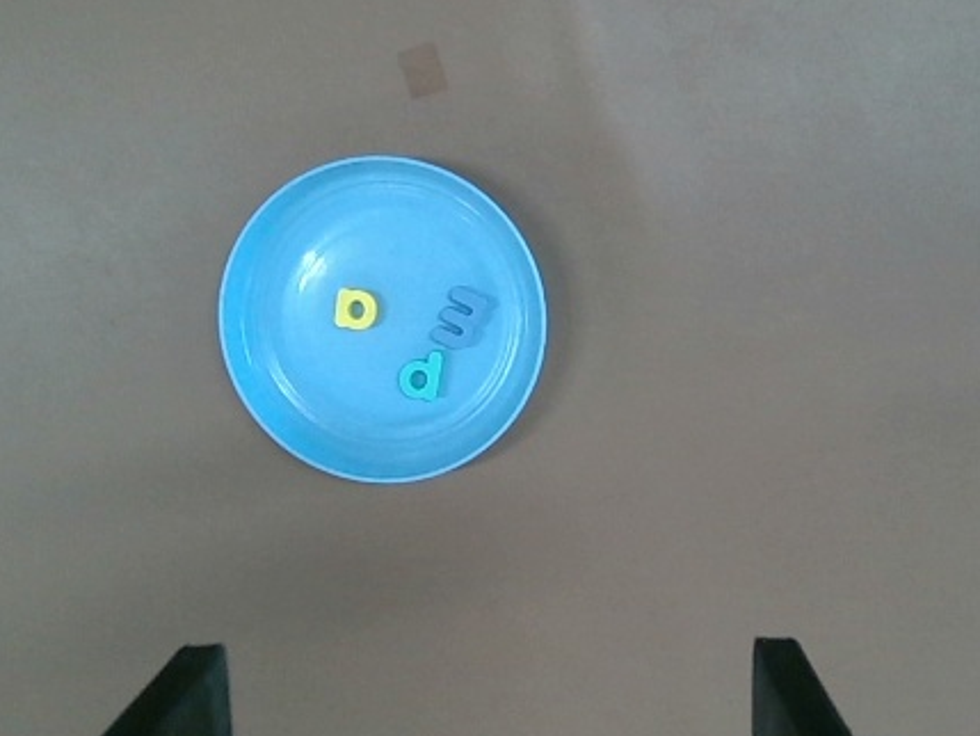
[request] In the wrist camera image, what side-to-side and up-down translation aligns the tool tip with the blue plate near column 384, row 318?
[reply] Left by 9.4 cm and up by 3.1 cm.
[request] Could you estimate how far the blue plate near column 384, row 318 is from the camera?
[reply] Around 55.2 cm.
